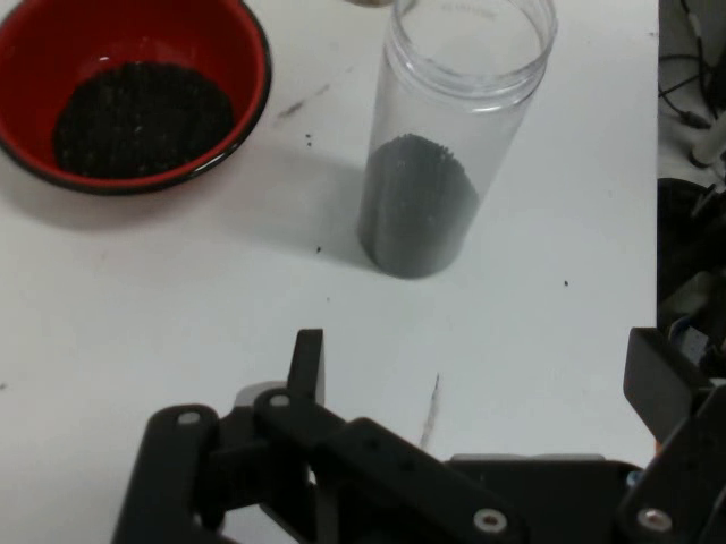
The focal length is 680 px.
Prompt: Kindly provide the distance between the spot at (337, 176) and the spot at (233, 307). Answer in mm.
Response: 107

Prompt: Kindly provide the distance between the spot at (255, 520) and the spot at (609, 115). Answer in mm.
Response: 339

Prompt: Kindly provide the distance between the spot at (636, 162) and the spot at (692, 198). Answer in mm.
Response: 501

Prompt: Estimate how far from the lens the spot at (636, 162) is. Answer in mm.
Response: 450

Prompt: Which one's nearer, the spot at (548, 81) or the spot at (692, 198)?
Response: spot at (548, 81)

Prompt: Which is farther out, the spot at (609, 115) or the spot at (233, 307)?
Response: spot at (609, 115)

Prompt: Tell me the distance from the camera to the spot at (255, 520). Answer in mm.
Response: 342

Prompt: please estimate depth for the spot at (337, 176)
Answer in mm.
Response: 431

